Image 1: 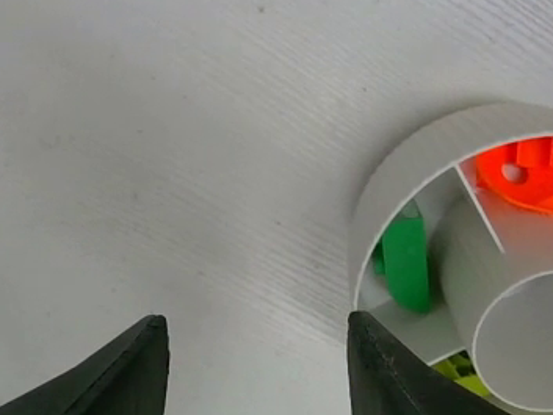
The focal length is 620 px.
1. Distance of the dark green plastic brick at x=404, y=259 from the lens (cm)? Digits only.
28.2
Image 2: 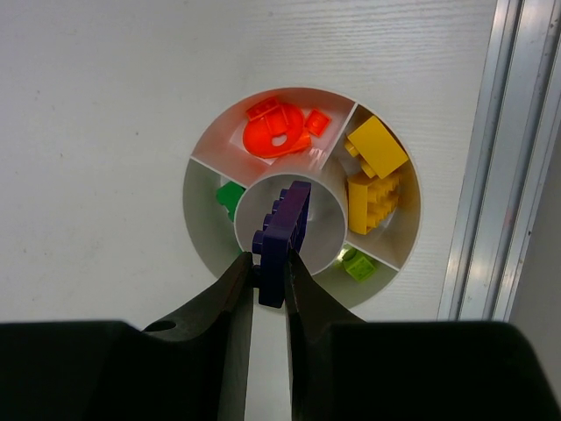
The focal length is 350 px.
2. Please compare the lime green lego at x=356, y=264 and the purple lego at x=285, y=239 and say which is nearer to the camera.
purple lego
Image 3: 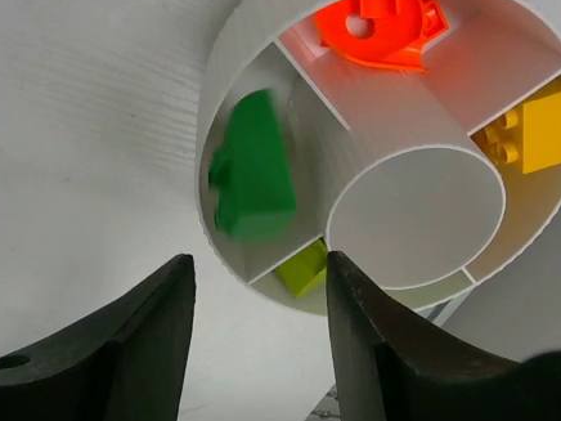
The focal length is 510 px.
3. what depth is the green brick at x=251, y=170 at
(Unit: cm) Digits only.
19.2
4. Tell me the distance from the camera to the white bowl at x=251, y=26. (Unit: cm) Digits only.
17.6
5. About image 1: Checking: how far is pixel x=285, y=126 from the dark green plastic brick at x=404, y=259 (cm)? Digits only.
9.5
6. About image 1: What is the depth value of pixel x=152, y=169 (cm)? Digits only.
33.8
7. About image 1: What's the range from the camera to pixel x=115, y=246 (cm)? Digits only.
35.5
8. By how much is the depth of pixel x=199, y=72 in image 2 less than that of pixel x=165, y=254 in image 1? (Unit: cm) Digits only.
6.7
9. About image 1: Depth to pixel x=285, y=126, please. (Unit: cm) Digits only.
32.5
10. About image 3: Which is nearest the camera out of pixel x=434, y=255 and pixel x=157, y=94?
pixel x=434, y=255
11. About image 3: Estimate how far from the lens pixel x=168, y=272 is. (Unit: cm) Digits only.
12.5
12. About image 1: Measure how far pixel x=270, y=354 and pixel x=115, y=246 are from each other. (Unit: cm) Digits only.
11.2
